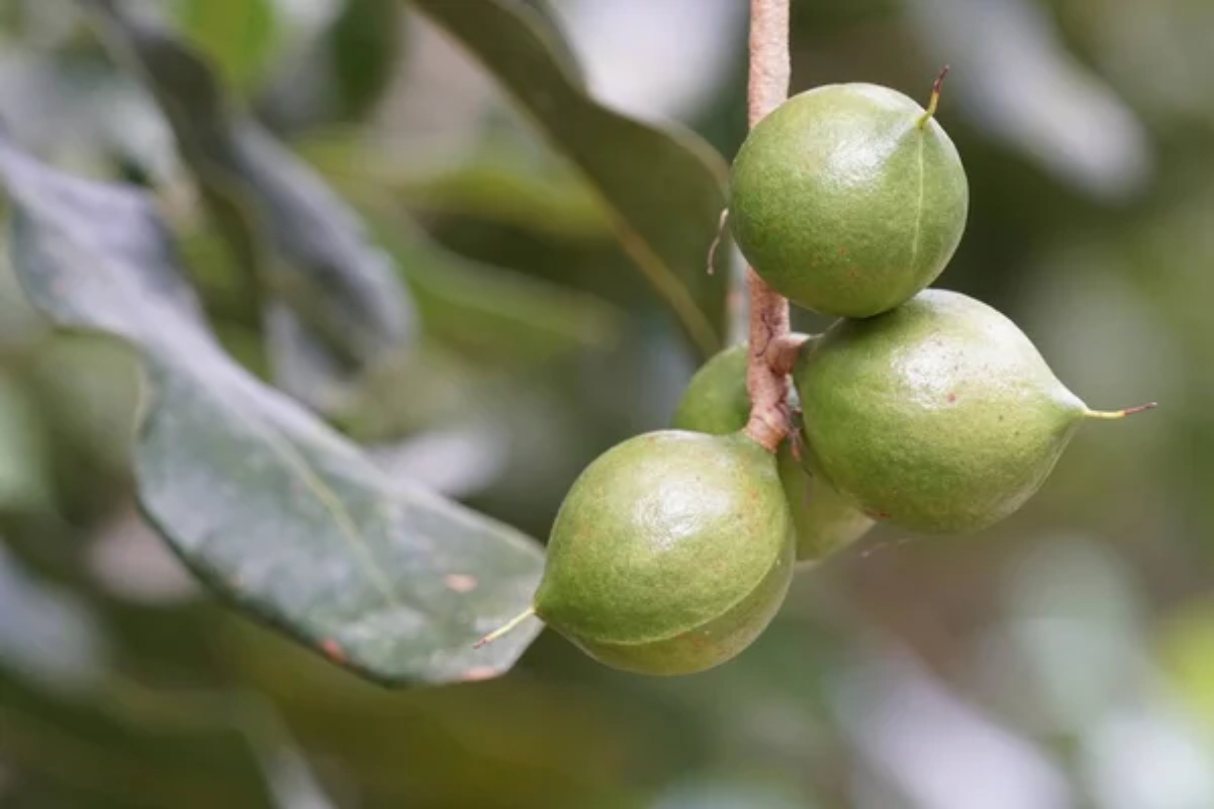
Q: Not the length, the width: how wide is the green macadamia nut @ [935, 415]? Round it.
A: Roughly 3 centimetres.
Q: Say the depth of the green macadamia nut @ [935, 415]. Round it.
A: Roughly 27 centimetres.
